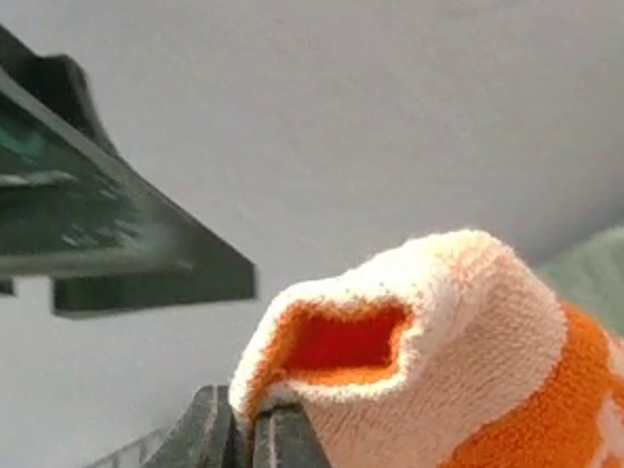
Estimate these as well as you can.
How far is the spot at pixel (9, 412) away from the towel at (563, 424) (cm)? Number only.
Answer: 55.4
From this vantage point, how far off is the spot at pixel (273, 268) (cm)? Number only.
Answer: 54.1
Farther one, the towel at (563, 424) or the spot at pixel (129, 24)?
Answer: spot at pixel (129, 24)
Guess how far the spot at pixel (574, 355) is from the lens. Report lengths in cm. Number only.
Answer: 15.4
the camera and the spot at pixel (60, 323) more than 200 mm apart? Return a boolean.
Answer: true
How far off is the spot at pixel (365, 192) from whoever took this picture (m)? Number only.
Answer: 0.508
